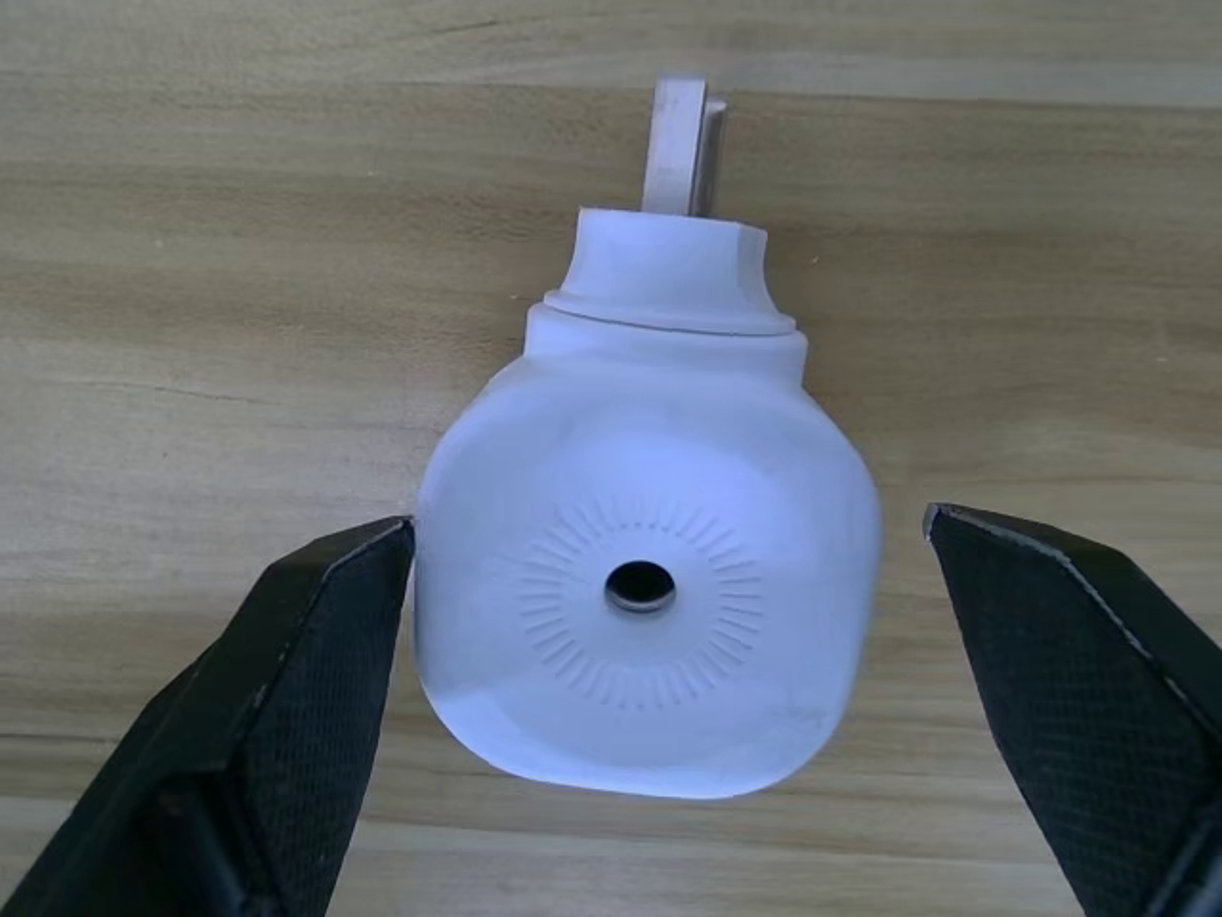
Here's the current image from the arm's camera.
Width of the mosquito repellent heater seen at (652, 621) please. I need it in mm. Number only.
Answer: 48
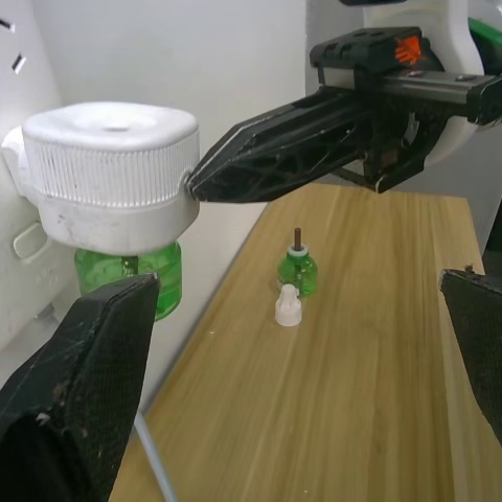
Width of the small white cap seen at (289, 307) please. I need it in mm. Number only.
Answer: 26
